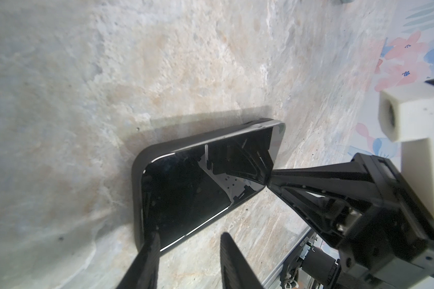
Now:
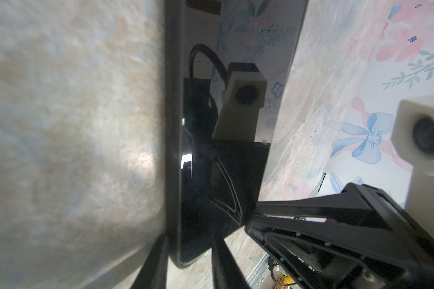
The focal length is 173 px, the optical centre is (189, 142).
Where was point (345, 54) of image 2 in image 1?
[338, 87]
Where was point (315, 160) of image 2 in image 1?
hidden
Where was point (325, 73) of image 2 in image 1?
[319, 102]
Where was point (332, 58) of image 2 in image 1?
[324, 90]
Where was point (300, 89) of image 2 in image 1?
[297, 113]
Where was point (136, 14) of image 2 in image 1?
[203, 76]
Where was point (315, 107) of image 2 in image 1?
[314, 129]
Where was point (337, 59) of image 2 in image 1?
[330, 91]
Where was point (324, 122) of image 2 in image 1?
[325, 143]
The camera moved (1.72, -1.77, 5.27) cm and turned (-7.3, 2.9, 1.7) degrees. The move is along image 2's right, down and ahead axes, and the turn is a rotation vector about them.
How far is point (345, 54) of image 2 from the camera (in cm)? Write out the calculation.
Same point in image 1: (338, 87)
Lens distortion: small, but non-square pixels can throw off triangulation
Depth by eye ≈ 24.5 cm
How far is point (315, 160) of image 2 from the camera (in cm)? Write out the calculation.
Same point in image 1: hidden, so can't triangulate
Depth by eye ≈ 36.7 cm
